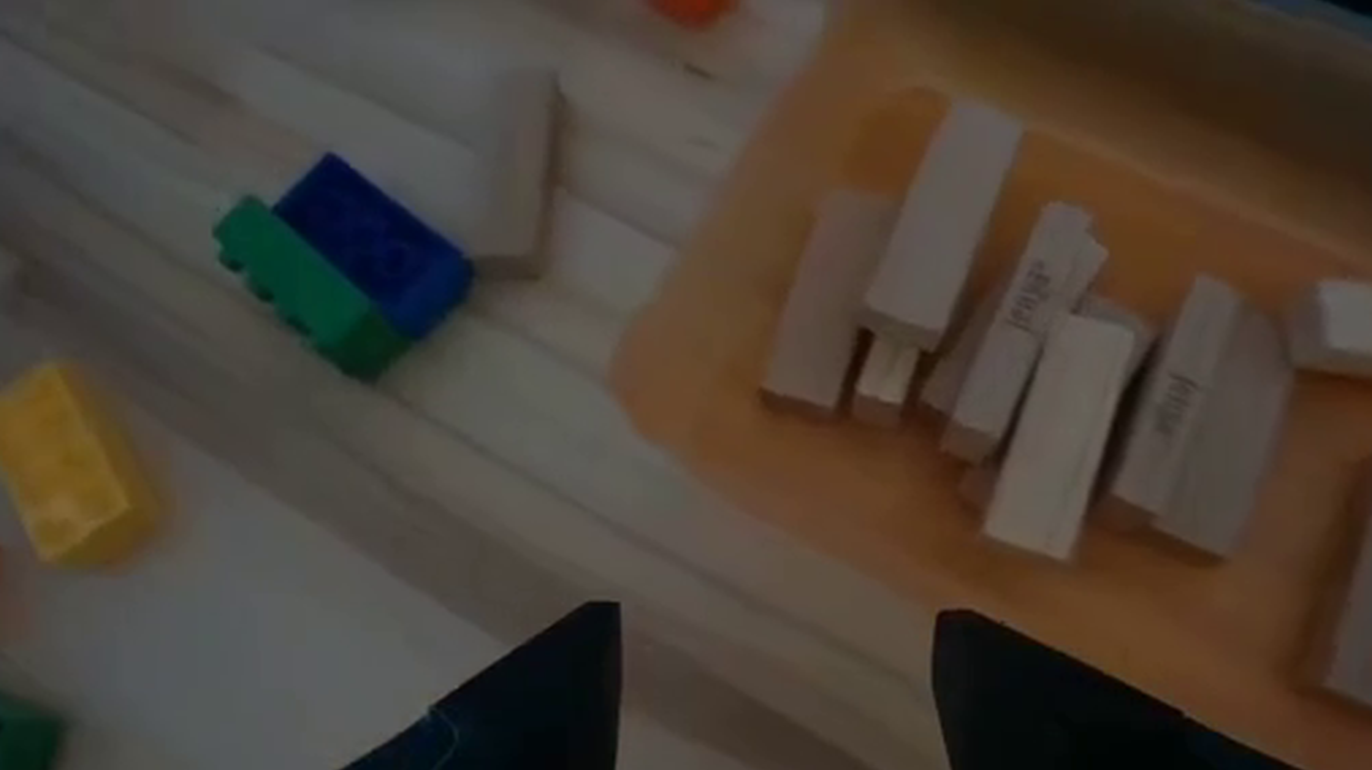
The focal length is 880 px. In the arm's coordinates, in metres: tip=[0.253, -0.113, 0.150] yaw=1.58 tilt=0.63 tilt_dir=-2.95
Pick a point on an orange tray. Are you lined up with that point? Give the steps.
Orange tray: at (1243, 158)
Where the gripper would land if it went straight down: (809, 686)
Offset right in the picture ≈ 0.144 m
Offset up in the picture ≈ 0.167 m
Picture right, in the arm's axes = (cos(yaw), sin(yaw)) = (cos(1.58), sin(1.58)) = (-0.009, 1.000)
Picture up, in the arm's axes = (-sin(yaw), cos(yaw)) = (-1.000, -0.009)
Move = offset right × picture right + offset up × picture up = 0.144 × (-0.009, 1.000) + 0.167 × (-1.000, -0.009) = (-0.168, 0.142) m
Goal = tip + move = (0.253, -0.113) + (-0.168, 0.142) = (0.085, 0.029) m
Distance to move = √((-0.168)² + 0.142²) = 0.220 m
Lined up (within 0.02 m)? 0.220 ≥ 0.02, so no
